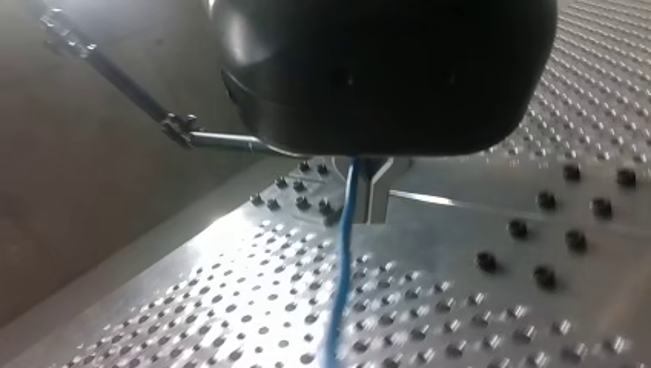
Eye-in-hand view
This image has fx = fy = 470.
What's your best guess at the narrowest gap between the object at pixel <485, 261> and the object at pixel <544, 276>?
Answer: about 2.1 cm
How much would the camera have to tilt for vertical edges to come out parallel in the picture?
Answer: about 23 deg
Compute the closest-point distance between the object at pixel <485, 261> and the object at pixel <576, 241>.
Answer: about 3.4 cm
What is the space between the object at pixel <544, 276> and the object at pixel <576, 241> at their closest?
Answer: about 2.0 cm
